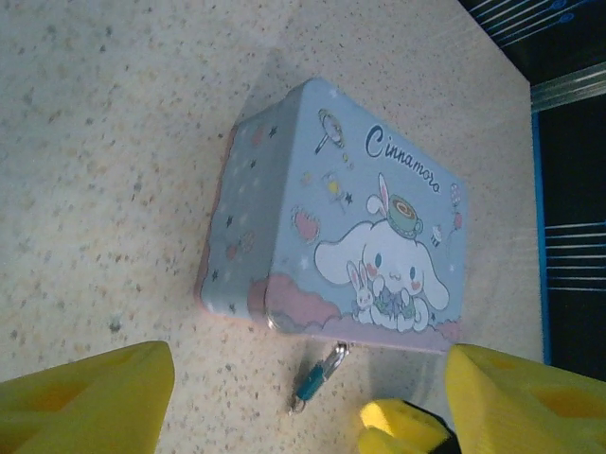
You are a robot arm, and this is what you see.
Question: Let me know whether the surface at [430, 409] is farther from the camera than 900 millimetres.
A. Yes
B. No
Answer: B

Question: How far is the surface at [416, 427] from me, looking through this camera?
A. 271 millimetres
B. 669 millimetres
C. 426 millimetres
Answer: A

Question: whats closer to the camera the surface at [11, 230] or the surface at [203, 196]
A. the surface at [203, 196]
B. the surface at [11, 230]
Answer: B

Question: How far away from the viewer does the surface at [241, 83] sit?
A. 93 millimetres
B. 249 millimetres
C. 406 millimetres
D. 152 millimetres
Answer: B

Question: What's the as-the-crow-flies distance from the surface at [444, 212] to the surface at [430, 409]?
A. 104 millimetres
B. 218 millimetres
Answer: B

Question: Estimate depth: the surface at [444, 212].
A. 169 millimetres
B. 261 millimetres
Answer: B

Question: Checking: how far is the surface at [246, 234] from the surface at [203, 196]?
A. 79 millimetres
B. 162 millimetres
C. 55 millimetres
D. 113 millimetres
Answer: C

